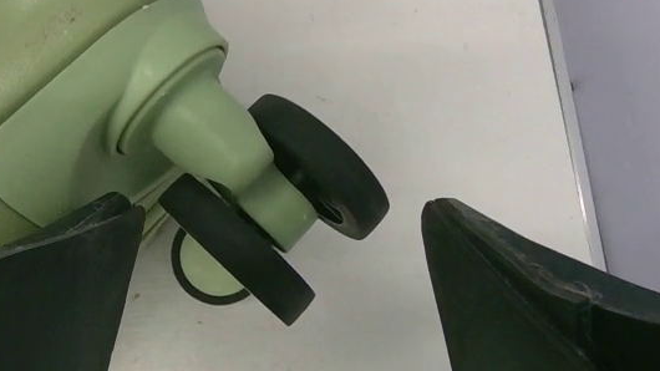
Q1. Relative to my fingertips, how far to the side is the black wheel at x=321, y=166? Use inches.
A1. Right by 0.5in.

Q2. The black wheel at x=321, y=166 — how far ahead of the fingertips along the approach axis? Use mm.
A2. Approx. 8mm.

